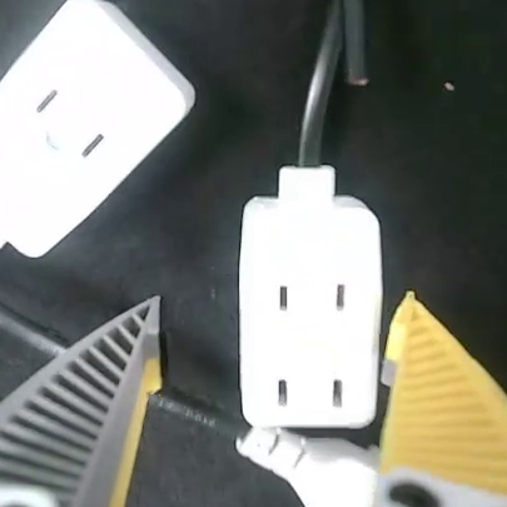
Looking at the picture, what's the actual width of the four-slot socket at <309, 311>?
[A] 28mm
[B] 40mm
A
the depth at the four-slot socket at <309, 311>?
[A] 77mm
[B] 172mm
[C] 115mm
C
I'm curious how long the four-slot socket at <309, 311> is.
[A] 162mm
[B] 279mm
[C] 94mm
[D] 55mm
D
